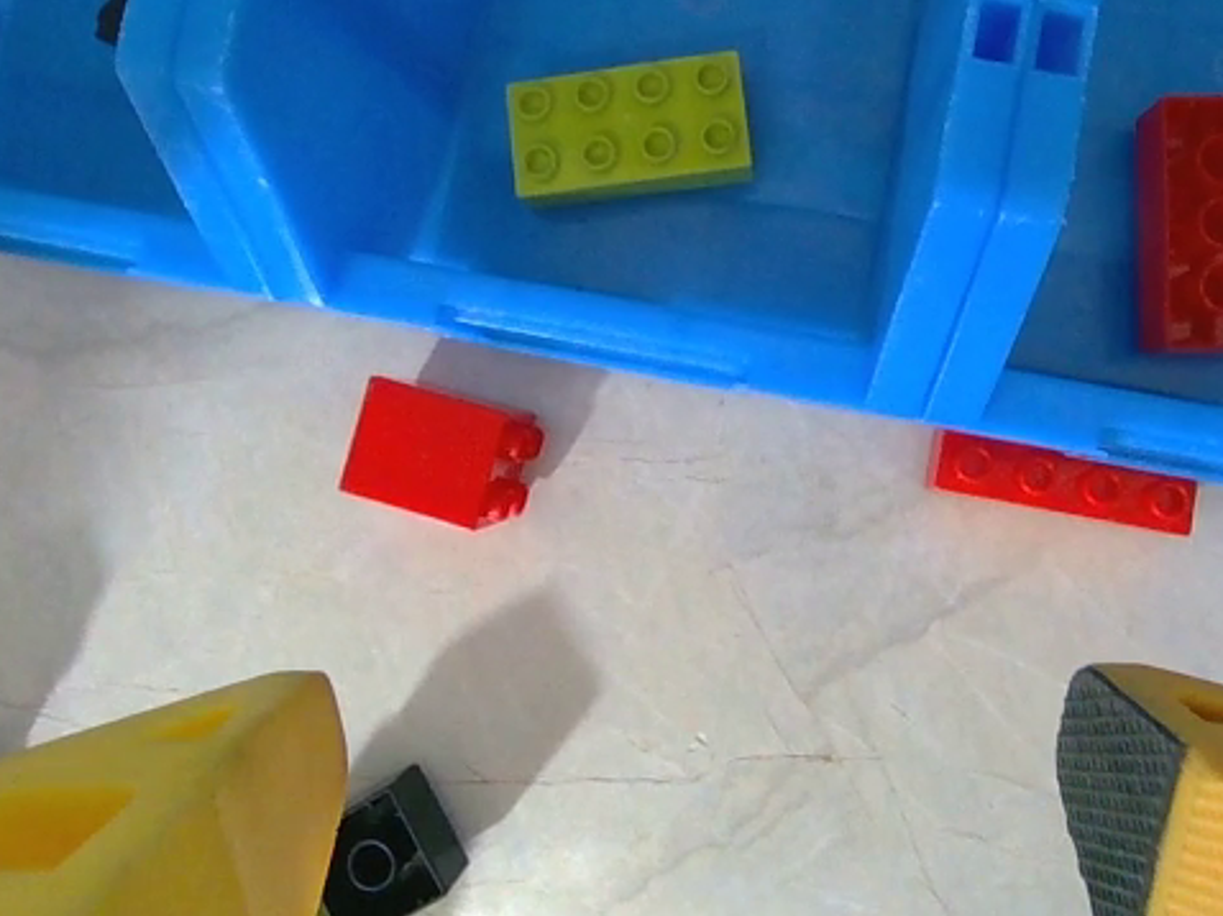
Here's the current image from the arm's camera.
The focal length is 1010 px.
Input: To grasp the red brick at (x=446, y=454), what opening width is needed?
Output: roughly 0.032m
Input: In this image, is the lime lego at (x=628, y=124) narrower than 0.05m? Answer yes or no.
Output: yes
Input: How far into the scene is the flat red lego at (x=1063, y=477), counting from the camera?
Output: roughly 0.251m
